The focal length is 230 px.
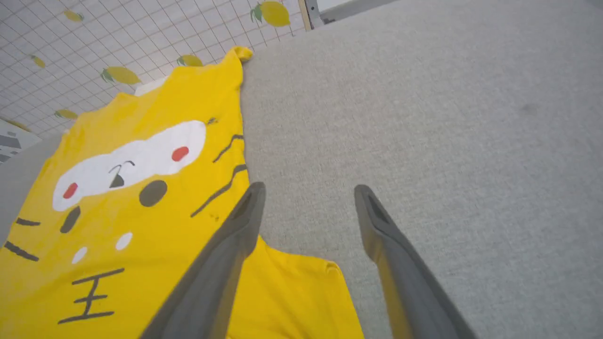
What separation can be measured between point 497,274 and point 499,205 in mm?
49

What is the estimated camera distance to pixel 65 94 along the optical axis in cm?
83.3

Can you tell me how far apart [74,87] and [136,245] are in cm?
99.4

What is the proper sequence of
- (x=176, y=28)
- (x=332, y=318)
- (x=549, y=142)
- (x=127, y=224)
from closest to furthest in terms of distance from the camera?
1. (x=332, y=318)
2. (x=549, y=142)
3. (x=127, y=224)
4. (x=176, y=28)

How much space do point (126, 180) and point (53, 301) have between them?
13.1 cm

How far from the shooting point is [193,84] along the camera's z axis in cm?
33.5

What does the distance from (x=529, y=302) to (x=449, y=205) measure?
7.3 centimetres

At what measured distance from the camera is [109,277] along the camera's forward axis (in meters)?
0.201

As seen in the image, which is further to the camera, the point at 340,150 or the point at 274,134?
the point at 274,134

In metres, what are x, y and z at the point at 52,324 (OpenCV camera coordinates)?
(-0.224, 0.140, 0.192)

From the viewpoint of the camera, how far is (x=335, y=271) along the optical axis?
15.9cm

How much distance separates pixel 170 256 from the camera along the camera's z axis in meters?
0.197

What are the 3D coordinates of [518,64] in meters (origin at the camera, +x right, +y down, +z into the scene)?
(0.217, -0.104, 0.222)

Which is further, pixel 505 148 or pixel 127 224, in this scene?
pixel 127 224

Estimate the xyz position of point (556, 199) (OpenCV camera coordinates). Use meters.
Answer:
(0.184, 0.022, 0.159)

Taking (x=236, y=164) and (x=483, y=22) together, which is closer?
(x=236, y=164)

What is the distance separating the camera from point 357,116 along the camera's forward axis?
230mm

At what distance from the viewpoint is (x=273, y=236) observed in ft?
0.610

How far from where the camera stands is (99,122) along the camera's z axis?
0.364 metres

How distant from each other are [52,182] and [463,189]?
0.493 metres

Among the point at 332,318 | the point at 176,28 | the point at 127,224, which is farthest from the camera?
the point at 176,28

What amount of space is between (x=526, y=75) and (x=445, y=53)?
0.078 metres

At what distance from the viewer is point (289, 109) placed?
0.256m
